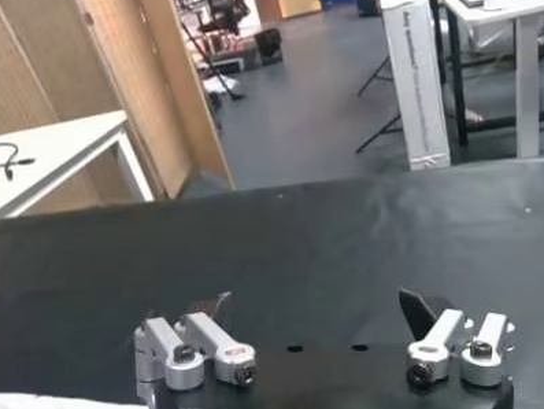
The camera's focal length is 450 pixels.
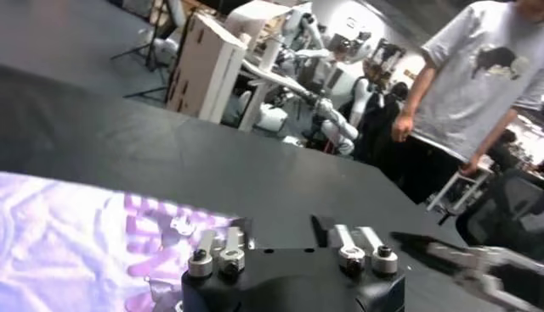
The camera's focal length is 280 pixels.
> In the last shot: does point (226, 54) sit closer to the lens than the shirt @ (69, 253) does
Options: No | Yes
No
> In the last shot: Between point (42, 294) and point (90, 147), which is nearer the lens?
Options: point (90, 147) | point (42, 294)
point (42, 294)
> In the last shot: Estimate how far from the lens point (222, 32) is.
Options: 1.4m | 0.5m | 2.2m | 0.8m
1.4m
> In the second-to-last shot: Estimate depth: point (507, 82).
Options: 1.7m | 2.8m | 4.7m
2.8m
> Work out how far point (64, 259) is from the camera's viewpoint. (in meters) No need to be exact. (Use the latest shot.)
0.2m.
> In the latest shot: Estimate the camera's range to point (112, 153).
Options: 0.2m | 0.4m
0.4m
